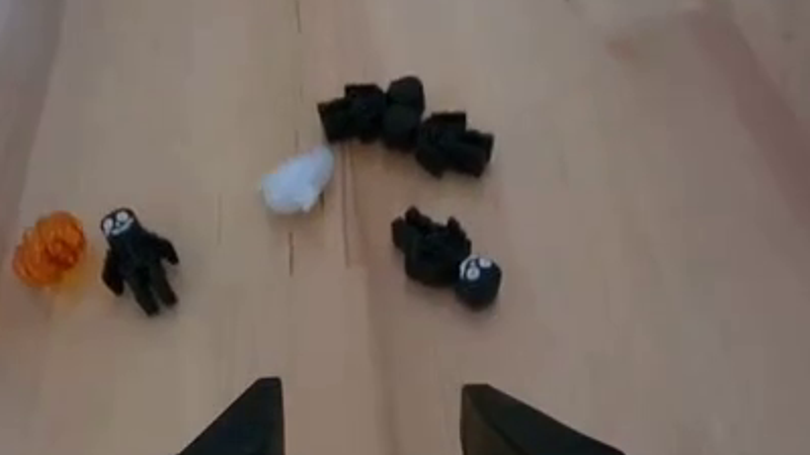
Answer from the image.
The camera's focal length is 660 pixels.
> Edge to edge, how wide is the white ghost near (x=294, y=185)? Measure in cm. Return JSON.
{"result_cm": 1.6}
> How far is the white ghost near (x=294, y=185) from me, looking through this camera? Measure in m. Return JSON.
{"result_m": 0.192}
